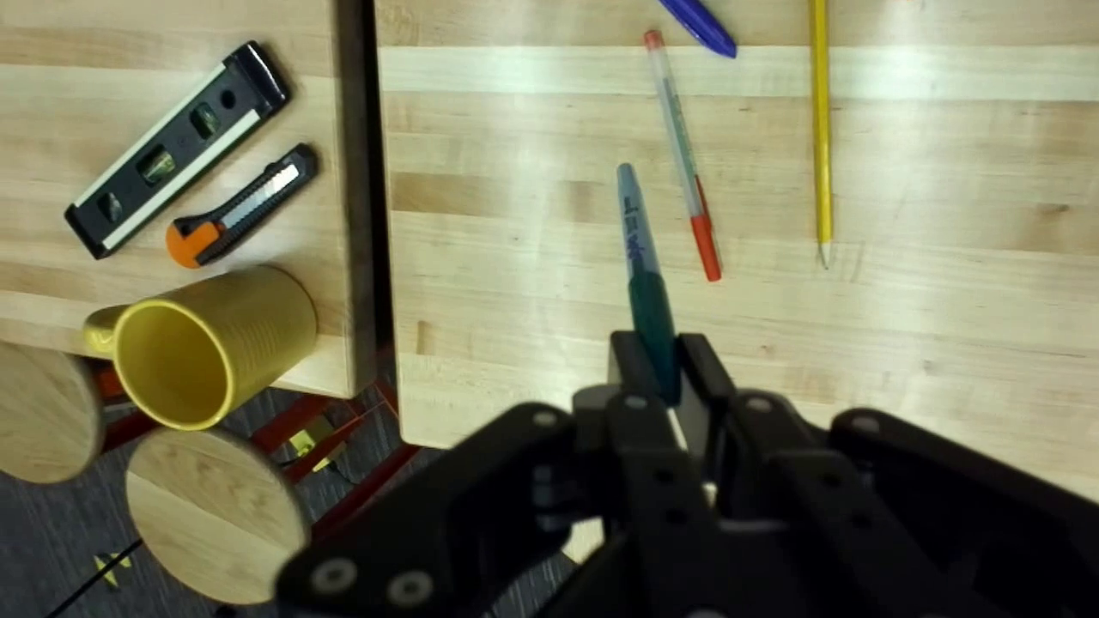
Input: Before I do anything, I need to know how wide the yellow mug is.
Output: about 8.7 cm
Input: depth check: the utility knife vs the yellow pencil, which is farther
Output: the utility knife
Input: Find the real distance, not the image one, between the utility knife @ (244, 206) and the level @ (175, 154).
Output: about 5.6 cm
